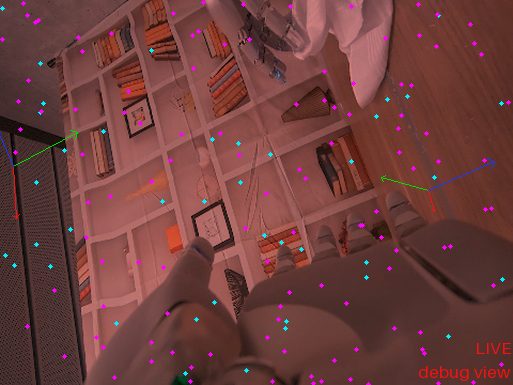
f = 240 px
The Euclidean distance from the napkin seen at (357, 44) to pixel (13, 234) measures 157.1 centimetres.
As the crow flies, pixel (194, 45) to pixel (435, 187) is 73.5 centimetres.
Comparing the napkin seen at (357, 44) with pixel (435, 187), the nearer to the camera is pixel (435, 187).
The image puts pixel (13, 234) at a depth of 118.4 centimetres.
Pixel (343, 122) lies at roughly 56.2 centimetres from the camera.
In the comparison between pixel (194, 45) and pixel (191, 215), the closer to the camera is pixel (191, 215).
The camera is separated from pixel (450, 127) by 21.2 centimetres.
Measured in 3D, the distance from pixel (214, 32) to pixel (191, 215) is 50.2 centimetres.
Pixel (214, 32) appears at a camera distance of 73.2 centimetres.
